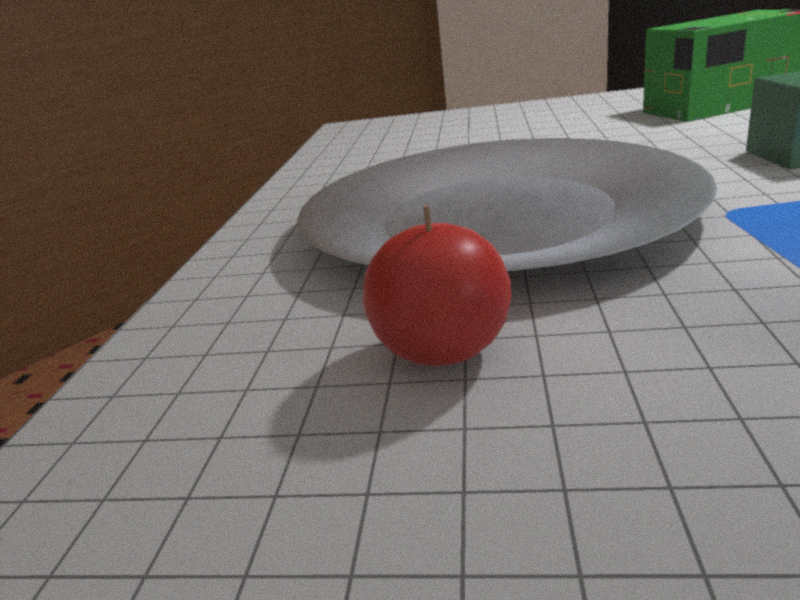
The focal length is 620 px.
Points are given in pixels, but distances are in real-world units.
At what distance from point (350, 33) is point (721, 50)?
242.1 cm

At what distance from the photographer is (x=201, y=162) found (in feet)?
7.630

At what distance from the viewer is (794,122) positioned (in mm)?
410

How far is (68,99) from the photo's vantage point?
1943mm

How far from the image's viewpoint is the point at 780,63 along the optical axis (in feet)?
1.893

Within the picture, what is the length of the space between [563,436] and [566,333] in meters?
0.070

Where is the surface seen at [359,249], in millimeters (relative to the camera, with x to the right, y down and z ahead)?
(-23, -29, 354)

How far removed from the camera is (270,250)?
0.412m

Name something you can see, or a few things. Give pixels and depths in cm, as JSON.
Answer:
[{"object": "box", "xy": [717, 62], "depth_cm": 55.7}]

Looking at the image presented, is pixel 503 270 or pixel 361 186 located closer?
pixel 503 270

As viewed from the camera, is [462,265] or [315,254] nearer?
[462,265]

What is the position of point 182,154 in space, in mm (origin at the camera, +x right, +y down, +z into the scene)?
(-796, -532, 2263)

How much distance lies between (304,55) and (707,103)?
7.439ft

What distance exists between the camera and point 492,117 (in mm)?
705

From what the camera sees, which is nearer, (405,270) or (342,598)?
(342,598)

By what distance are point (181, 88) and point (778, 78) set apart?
2.144m

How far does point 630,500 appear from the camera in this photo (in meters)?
0.184

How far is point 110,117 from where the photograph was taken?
2.049 m
